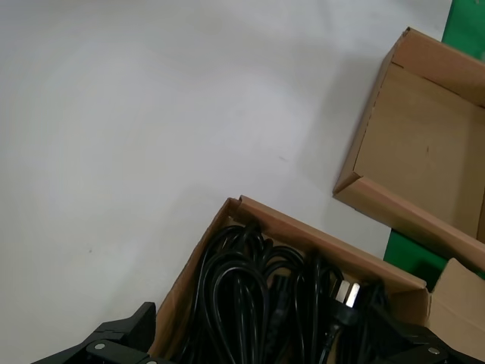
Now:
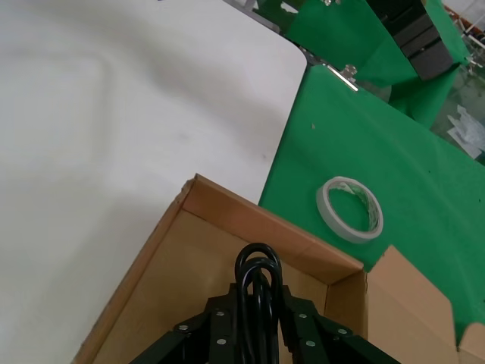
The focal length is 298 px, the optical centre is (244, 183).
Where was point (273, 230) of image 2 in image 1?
[460, 67]
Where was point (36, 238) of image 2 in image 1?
[311, 73]
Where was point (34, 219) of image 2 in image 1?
[307, 63]
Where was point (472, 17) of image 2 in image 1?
out of view
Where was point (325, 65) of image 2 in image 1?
out of view
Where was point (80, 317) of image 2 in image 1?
[345, 113]
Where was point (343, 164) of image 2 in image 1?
out of view
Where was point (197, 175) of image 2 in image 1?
[409, 28]
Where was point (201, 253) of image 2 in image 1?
[403, 87]
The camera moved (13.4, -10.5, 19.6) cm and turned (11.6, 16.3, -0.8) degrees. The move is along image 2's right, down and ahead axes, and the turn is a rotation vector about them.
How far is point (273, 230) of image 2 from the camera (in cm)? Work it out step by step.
Same point in image 1: (460, 67)
Lens distortion: small
Without the rotation = (460, 67) rotated by (-11.6, -16.3, 0.8) degrees = (344, 145)
Shift in y = 145 − 230 = -85 px
Pixels from centre = 145 − 183 = -38 px
Depth = (focal length × move down − pixels from centre × move ahead) / shift = (298 × (-10.5) − (-38) × 19.6) / (-85) = (-3129 − (-744.8)) / (-85) = -2384.2 / (-85) = 28.0 cm
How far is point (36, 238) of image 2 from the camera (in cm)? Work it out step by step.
Same point in image 1: (311, 73)
Lens distortion: small
Without the rotation = (311, 73) rotated by (-11.6, -16.3, 0.8) degrees = (225, 140)
Shift in x = 225 − 36 = 189 px
Pixels from centre = 225 − 244 = -19 px
Depth = (focal length × move right − pixels from centre × move ahead) / shift = (298 × 13.4 − (-19) × 19.6) / 189 = (3993.2 − (-372.4)) / 189 = 4365.6 / 189 = 23.1 cm
